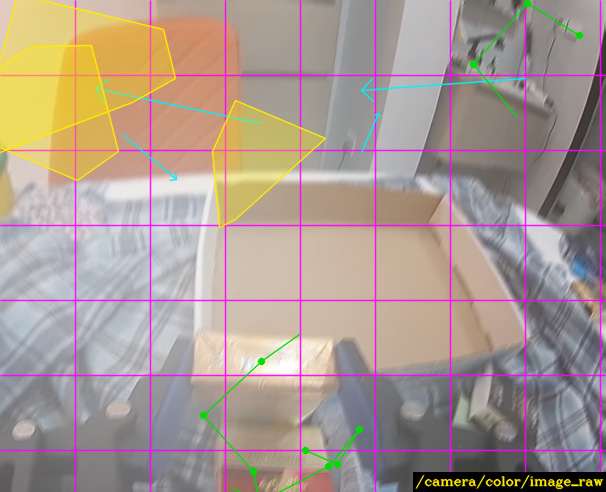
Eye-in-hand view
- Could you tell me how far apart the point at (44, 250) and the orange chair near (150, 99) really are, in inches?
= 14.3
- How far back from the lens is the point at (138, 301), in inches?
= 8.9
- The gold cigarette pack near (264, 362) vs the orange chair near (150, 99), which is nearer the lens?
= gold cigarette pack
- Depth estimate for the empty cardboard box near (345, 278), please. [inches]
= 10.7
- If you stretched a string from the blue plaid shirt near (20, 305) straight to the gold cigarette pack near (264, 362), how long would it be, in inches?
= 7.0
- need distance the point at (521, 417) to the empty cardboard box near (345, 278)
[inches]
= 7.1
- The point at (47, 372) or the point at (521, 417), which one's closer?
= point at (47, 372)
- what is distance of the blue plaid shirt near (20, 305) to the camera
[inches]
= 6.2
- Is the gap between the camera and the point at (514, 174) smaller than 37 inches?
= no
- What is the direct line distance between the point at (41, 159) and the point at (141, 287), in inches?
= 62.1
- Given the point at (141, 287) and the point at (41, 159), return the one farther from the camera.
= point at (41, 159)
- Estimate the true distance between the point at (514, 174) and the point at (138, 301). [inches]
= 85.4
